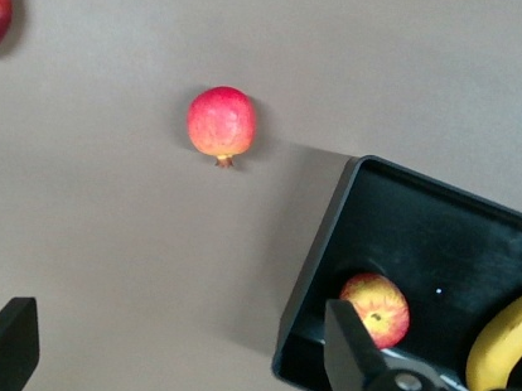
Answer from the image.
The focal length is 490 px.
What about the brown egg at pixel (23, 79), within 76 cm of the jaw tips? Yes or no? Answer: The camera can't see the brown egg from here.
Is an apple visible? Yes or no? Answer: yes
